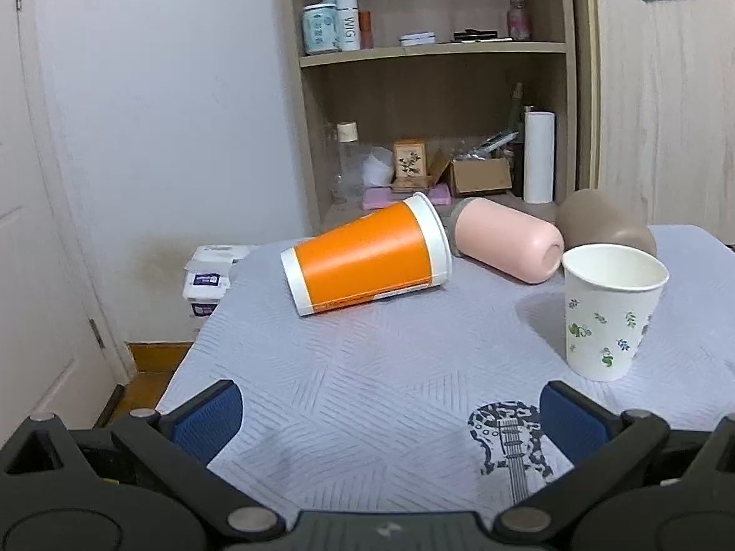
Assuming the camera doesn't move, which way should the pink cup at pixel (506, 247) be pushed sideways so it sits in the horizontal centre of the image? Answer: left
Which way must the orange cup at pixel (366, 264) move to reach the pink cup at pixel (506, 247), left or right? Answer: right
The brown cup at pixel (605, 219): which way does the orange cup at pixel (366, 264) have to move to get there, right or left? Answer: right
Which horizontal direction does the white paper cup at pixel (613, 309) take toward the orange cup at pixel (366, 264) in this image, right or left? Answer: left
Up or down in the image: which way must the brown cup at pixel (605, 219) move to reach the white paper cup at pixel (613, 309)? Answer: down
Moving the pink cup at pixel (506, 247) so it sits at the white paper cup at pixel (613, 309): farther from the camera, or closer to the camera? Answer: closer
Is the orange cup at pixel (366, 264) more than 5 inches wide? Answer: no
